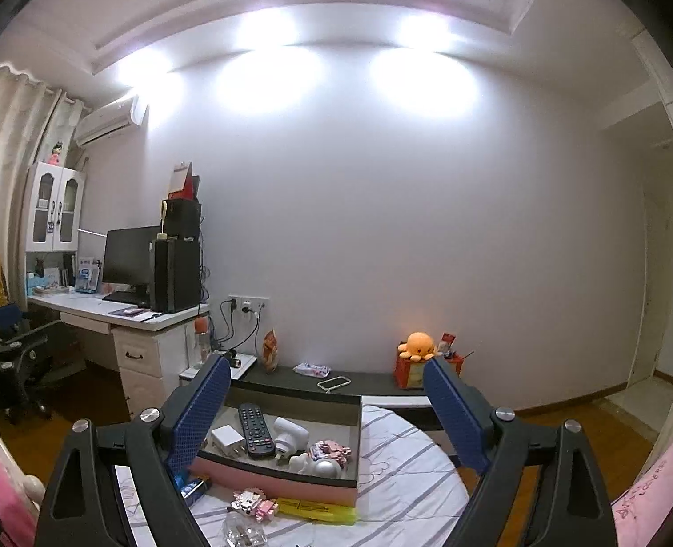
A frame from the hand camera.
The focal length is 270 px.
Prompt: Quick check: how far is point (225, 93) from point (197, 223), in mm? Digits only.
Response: 939

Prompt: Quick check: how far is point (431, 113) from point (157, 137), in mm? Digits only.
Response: 1835

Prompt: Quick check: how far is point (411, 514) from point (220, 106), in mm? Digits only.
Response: 2027

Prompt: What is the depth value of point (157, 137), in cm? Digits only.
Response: 145.9

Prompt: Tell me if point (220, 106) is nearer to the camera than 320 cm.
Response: Yes.

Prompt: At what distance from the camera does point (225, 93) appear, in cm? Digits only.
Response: 143.1

